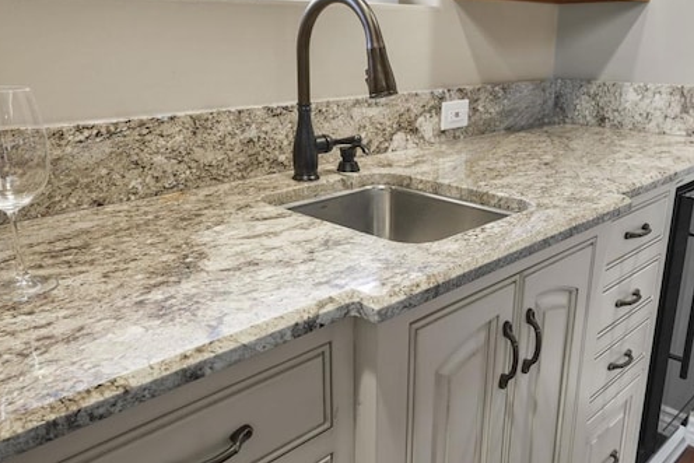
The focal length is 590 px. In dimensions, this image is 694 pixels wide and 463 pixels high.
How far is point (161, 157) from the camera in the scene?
1.15 metres

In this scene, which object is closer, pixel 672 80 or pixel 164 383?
pixel 164 383

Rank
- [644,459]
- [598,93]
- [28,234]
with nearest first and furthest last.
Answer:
1. [28,234]
2. [644,459]
3. [598,93]

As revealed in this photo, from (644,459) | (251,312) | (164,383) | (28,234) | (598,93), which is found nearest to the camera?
(164,383)

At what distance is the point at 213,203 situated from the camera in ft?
3.65

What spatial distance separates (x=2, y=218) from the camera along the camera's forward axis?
1005mm

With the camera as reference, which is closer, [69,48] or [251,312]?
[251,312]

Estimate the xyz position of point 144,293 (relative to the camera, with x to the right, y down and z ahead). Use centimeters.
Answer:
(-24, 7, 72)

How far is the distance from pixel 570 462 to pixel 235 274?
89cm

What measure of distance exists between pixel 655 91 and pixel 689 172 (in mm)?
518

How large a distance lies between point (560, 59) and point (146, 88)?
4.97 ft

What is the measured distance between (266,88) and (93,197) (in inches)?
17.2

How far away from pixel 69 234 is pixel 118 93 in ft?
0.97

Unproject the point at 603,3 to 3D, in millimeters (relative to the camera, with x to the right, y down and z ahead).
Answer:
(836, -742, 1901)

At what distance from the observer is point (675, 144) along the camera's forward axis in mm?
1656

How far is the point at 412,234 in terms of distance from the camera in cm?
131

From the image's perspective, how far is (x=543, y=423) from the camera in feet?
3.67

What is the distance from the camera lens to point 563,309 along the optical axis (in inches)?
43.2

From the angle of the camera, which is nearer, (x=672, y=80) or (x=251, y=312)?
(x=251, y=312)

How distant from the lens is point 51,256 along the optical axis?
0.85m

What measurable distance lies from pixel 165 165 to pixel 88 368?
0.67 metres

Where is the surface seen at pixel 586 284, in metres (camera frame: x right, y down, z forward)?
(0.47, 0.10, 1.14)

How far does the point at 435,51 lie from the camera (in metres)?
1.67
